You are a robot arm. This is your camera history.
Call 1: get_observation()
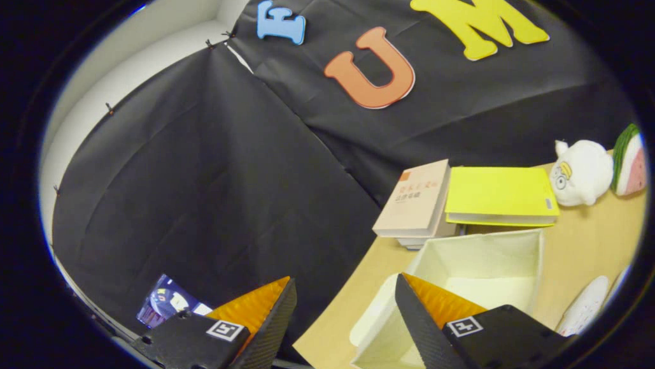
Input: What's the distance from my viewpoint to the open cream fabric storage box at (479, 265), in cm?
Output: 27.8
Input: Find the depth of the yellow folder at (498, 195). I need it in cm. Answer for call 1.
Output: 32.1
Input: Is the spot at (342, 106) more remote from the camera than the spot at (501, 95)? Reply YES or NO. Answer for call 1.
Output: YES
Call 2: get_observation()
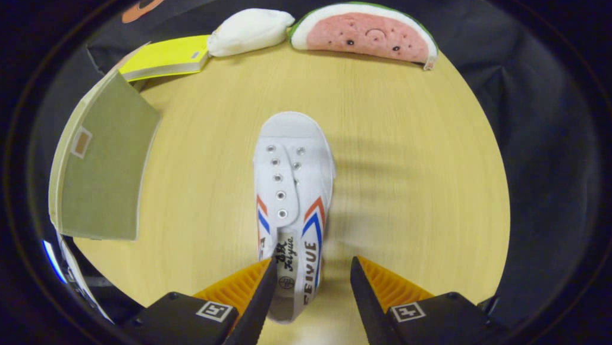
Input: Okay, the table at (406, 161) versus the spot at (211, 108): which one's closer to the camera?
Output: table at (406, 161)
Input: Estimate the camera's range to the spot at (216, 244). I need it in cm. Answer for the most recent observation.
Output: 19.0
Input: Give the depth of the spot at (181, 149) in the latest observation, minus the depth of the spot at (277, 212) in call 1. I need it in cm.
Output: -59.3
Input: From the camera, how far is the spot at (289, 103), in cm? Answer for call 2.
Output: 27.3
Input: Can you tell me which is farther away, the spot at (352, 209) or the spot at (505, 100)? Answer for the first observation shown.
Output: spot at (352, 209)
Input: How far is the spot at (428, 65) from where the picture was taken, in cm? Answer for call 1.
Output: 46.5
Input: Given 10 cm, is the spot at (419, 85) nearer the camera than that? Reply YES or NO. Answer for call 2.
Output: NO
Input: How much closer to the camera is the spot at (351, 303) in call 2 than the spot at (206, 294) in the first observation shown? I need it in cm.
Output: 53.0
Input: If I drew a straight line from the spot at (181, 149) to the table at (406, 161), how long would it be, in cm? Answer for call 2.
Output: 32.8
